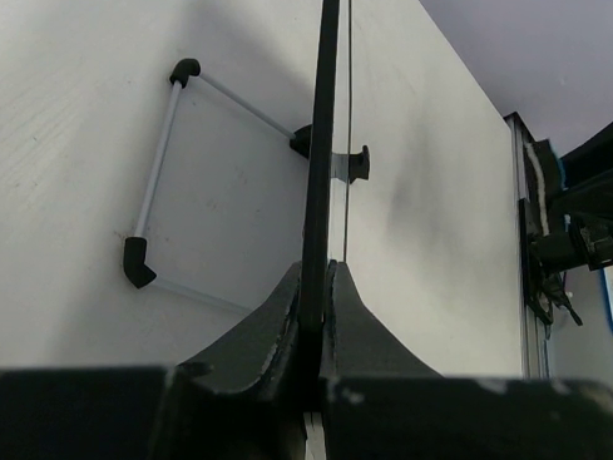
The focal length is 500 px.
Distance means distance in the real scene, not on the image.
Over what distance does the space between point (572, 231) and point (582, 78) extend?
317 mm

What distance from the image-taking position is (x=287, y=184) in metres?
0.36

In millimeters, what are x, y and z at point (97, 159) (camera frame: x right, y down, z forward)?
(-108, -37, 261)

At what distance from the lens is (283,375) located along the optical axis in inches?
2.89

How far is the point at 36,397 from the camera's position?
35mm

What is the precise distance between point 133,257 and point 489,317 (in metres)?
0.41

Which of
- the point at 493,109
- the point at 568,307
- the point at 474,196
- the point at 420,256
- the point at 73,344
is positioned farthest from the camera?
the point at 493,109

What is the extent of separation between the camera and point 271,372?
75mm

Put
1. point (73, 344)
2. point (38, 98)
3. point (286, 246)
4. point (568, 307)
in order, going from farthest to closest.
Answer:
point (568, 307), point (286, 246), point (38, 98), point (73, 344)

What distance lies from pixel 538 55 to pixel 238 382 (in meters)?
0.88

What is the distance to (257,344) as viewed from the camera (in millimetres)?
89

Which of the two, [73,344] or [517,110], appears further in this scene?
[517,110]

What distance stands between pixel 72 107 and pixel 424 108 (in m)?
0.44

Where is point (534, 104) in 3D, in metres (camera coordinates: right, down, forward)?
(0.410, -0.225, 0.853)

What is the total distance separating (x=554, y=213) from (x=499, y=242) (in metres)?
0.28

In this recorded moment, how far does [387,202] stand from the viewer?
457 millimetres

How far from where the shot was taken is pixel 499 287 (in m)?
0.58

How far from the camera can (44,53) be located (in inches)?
10.23

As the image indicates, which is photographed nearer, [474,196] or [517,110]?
[474,196]

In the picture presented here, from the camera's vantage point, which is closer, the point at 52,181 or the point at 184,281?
the point at 52,181

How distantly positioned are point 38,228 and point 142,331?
67mm

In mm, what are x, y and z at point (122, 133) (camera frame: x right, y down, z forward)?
(-102, -53, 277)

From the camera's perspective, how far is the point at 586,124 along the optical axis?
0.85 m
